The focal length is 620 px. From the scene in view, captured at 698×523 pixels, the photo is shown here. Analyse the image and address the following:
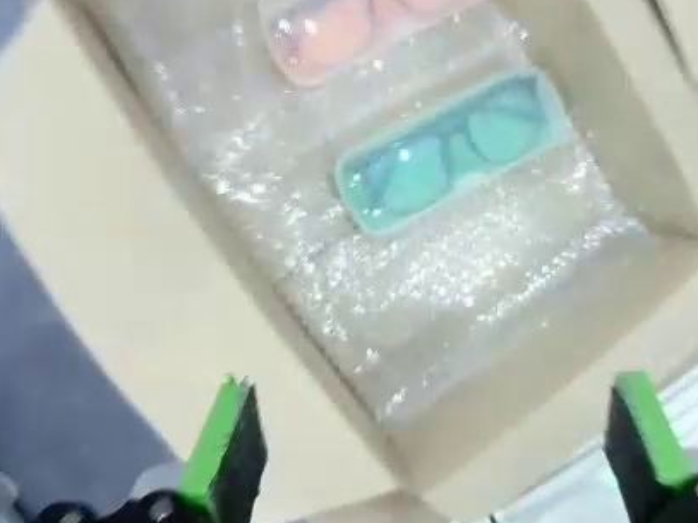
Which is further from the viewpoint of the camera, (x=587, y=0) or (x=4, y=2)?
(x=4, y=2)

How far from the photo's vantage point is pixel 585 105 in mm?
411

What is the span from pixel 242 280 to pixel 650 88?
0.275 m

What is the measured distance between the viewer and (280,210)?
419 millimetres

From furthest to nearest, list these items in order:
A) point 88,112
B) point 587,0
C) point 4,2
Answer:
point 4,2 → point 587,0 → point 88,112

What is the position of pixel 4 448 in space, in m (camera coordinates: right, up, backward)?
(-0.825, -0.451, -1.282)

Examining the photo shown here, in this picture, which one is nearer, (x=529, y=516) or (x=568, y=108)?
(x=568, y=108)

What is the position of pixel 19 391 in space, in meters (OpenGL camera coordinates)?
(-0.754, -0.303, -1.266)

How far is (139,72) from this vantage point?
0.375 metres

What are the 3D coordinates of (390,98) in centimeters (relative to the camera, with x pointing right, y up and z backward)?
(2.8, 11.2, -41.8)

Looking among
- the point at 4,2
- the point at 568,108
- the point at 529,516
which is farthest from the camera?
the point at 4,2

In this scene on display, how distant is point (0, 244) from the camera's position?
3.980 ft

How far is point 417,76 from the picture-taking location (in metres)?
0.417

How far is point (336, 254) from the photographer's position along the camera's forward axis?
42.9cm

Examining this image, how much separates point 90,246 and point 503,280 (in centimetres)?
28.3

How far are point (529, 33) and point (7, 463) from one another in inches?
57.10

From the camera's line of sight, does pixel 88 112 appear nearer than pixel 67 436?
Yes

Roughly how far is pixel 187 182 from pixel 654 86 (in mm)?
297

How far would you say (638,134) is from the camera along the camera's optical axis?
0.374m

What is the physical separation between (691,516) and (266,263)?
34.6cm

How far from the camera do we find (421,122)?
1.342ft

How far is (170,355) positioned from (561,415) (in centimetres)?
23.4

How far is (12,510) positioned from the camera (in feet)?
4.215
